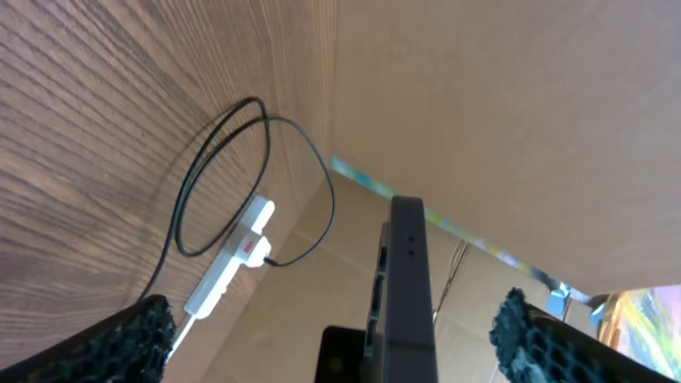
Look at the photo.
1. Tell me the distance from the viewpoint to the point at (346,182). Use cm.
101.4 centimeters
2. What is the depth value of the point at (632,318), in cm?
90.4 centimeters
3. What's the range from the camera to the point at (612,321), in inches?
35.2 inches
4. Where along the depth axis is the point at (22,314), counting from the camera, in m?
0.239 meters
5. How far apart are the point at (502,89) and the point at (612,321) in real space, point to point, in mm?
804 millimeters
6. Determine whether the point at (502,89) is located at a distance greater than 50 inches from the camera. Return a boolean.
false
